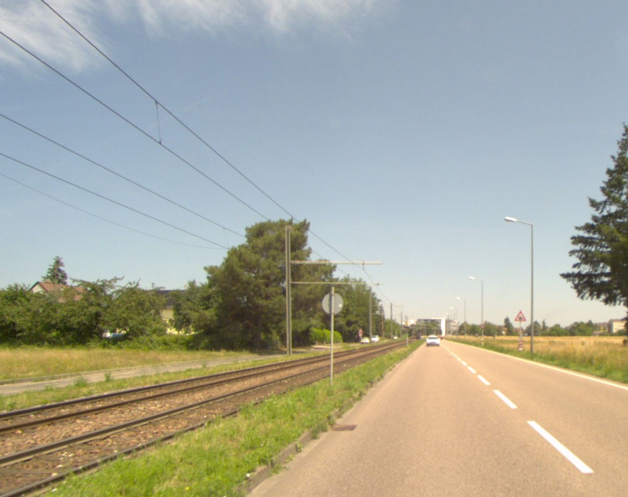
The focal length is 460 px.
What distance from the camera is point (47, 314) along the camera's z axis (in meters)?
53.8

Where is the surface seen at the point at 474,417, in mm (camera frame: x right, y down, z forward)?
(3161, 3287, 8410)

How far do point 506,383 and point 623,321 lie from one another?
36.7 m

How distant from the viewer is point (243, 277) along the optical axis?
152 ft

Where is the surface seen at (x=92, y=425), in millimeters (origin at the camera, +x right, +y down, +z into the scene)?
(-4719, 3965, 11128)

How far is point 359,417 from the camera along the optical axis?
9.34m

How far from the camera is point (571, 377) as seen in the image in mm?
14238

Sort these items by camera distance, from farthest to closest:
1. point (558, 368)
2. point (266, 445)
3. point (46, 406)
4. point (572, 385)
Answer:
point (558, 368) → point (46, 406) → point (572, 385) → point (266, 445)

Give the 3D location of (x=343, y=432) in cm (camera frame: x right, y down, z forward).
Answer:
(51, 324, 794)

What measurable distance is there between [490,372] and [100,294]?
153 ft

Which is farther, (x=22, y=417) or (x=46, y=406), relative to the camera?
(x=46, y=406)

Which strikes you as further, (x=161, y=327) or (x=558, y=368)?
(x=161, y=327)

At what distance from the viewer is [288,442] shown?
6325mm

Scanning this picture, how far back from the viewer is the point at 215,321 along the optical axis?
5187 cm

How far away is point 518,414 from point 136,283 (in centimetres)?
5360

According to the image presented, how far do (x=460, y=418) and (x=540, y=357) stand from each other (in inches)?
760

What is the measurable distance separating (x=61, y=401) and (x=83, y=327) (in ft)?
136

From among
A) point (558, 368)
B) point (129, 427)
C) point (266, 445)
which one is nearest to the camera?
point (266, 445)

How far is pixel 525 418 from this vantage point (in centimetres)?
785

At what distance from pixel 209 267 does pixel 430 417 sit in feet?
150

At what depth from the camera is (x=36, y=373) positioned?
2405 centimetres

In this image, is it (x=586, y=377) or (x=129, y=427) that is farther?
(x=586, y=377)

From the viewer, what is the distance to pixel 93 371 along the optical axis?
86.5ft
